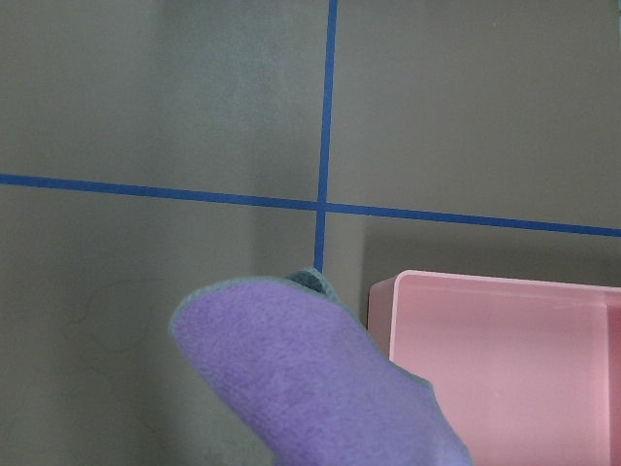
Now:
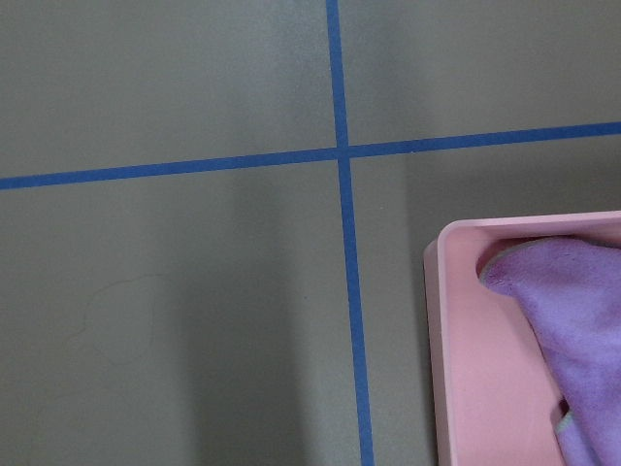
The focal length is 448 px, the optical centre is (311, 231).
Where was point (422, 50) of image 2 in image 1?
[386, 144]
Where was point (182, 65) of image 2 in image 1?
[206, 115]
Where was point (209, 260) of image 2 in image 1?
[204, 273]
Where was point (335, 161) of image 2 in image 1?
[314, 212]
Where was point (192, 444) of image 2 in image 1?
[167, 425]
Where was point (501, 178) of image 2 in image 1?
[427, 243]
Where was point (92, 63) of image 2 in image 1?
[128, 97]
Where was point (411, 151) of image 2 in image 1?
[370, 214]
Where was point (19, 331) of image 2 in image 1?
[20, 313]
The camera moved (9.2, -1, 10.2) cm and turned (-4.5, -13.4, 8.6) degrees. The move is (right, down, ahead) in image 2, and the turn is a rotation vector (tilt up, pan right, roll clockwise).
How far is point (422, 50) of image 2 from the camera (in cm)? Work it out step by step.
Match in image 1: (386, 144)
Lens distortion: small
Corrected for the turn = (386, 144) rotated by (4.5, 13.4, -8.6) degrees = (484, 80)
Disparity in x = 484 - 422 = 62 px
Pixels from centre = 484 - 311 = 173 px
Depth = (focal length * move right - pixels from centre * move ahead) / disparity = (448 * 9.2 - 173 * 10.2) / 62 = (4121.6 - 1764.6) / 62 = 2357 / 62 = 38.0 cm
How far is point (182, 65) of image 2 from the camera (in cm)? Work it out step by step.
Match in image 1: (206, 115)
Lens distortion: small
Corrected for the turn = (206, 115) rotated by (4.5, 13.4, -8.6) degrees = (293, 90)
Disparity in x = 293 - 182 = 111 px
Pixels from centre = 293 - 311 = -18 px
Depth = (focal length * move right - pixels from centre * move ahead) / disparity = (448 * 9.2 - (-18) * 10.2) / 111 = (4121.6 - (-183.6)) / 111 = 4305.2 / 111 = 38.8 cm
